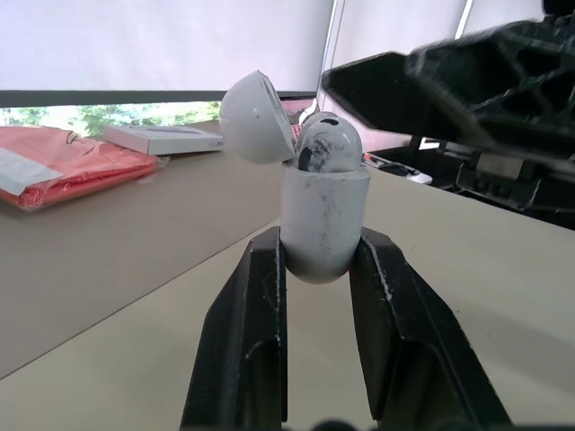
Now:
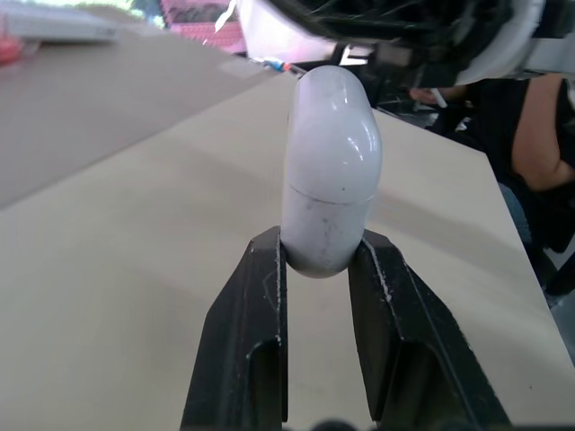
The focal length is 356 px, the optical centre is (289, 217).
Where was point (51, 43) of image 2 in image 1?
[178, 156]
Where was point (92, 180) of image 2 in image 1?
[208, 271]
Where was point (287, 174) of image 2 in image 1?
moved
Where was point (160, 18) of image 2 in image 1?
hidden
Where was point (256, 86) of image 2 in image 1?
hidden
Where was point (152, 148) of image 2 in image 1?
hidden
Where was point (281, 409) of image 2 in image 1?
on the gripper
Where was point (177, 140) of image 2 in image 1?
hidden
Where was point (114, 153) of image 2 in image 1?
[225, 248]
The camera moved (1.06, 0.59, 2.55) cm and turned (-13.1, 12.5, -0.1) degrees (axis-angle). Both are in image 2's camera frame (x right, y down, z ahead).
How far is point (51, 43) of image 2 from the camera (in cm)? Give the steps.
Match in image 1: (178, 156)
Lens distortion: small
Corrected for the turn = (178, 156) rotated by (13.1, -12.5, 0.1) degrees = (72, 55)
Parallax in x = 72 − 51 = 21 px
Pixels from centre = 72 − 289 = -217 px
Depth = (focal length × move right − pixels from centre × move ahead) / parallax = (356 × 1.06 − (-217) × 2.55) / 21 = (377.36 − (-553.35)) / 21 = 930.71 / 21 = 44.3 cm
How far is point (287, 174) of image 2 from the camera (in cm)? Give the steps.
Match in image 1: it moved, so can't triangulate
Depth by eye ≈ 7.9 cm
